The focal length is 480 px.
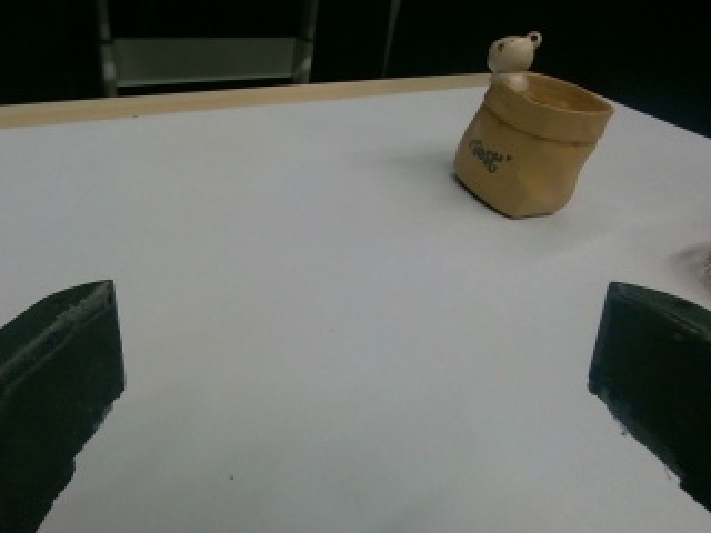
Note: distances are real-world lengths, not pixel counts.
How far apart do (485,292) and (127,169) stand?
0.230 m

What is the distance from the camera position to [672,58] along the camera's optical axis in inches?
43.24

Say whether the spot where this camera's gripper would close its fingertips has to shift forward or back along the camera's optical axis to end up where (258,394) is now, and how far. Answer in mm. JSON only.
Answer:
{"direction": "forward", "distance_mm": 73}

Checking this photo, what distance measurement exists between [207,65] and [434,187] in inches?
61.64

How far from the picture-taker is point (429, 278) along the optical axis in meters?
0.269

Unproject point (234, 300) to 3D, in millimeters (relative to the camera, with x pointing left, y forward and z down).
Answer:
(58, 225, 16)

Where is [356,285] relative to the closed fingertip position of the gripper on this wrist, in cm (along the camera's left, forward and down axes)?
(-0.1, 13.8, 0.2)

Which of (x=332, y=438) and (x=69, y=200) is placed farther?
(x=69, y=200)

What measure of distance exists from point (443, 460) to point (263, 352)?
8.3 centimetres

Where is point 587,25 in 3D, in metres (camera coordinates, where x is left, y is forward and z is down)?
(-0.566, 1.229, -0.592)

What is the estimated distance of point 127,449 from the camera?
0.519 ft

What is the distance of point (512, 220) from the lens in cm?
34.1

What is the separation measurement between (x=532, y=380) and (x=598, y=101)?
0.203 m

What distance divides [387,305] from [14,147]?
25.8 centimetres

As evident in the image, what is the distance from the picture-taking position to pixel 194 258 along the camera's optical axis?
24.2 cm

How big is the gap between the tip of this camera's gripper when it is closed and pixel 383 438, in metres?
0.091

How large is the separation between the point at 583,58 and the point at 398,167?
112.4 cm

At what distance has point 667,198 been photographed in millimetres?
425

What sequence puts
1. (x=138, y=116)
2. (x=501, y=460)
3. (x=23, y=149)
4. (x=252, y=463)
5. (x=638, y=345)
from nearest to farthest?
(x=638, y=345) < (x=252, y=463) < (x=501, y=460) < (x=23, y=149) < (x=138, y=116)

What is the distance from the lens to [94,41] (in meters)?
1.367

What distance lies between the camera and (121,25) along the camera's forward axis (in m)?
1.445

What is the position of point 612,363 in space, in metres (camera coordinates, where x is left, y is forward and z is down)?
(-0.045, 0.089, 0.017)

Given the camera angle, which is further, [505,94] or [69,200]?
[505,94]

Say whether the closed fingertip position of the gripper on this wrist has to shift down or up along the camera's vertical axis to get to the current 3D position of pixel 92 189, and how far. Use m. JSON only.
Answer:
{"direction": "up", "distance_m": 0.053}

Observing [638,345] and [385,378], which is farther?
[385,378]

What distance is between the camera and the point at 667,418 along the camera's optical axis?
7.9 cm

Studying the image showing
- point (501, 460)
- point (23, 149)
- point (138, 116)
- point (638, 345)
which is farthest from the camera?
point (138, 116)
